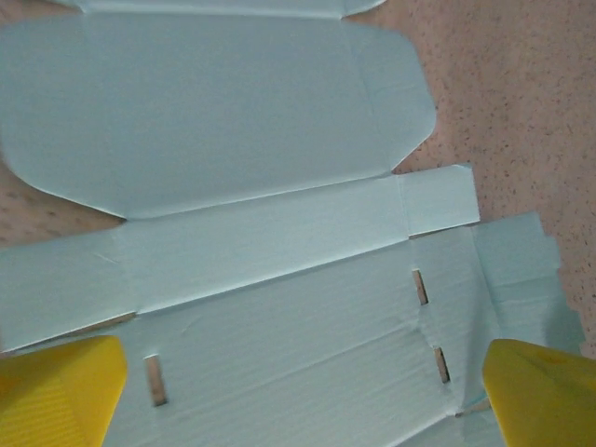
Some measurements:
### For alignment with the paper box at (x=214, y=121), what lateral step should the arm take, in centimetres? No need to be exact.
left: 4

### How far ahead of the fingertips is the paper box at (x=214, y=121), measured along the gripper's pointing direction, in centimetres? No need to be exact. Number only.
12

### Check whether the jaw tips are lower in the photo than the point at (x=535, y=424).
no

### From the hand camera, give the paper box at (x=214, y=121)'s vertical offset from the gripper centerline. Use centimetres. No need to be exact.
up: 4

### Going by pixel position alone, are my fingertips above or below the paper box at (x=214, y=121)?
below

